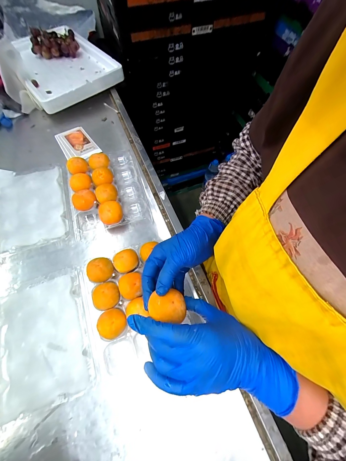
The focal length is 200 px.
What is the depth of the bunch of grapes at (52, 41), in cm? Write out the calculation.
Edges: (31, 44), (79, 44)
Actual size ≈ 15.7 cm
Size in pixels = 79 - 31 = 48 px
Depth = focal length · actual size / size in pixels = 200 · 15.7 / 48 = 65.4 cm
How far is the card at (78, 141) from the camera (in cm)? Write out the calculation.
Edges: (64, 156), (95, 142)
Actual size ≈ 9.4 cm
Size in pixels = √((95 - 64)² + (156 - 142)²) = 34 px
Depth = focal length · actual size / size in pixels = 200 · 9.4 / 34 = 55.3 cm
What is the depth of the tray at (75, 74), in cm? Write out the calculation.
Edges: (29, 94), (120, 64)
Actual size ≈ 30.8 cm
Size in pixels = √((120 - 29)² + (94 - 64)²) = 96 px
Depth = focal length · actual size / size in pixels = 200 · 30.8 / 96 = 64.2 cm
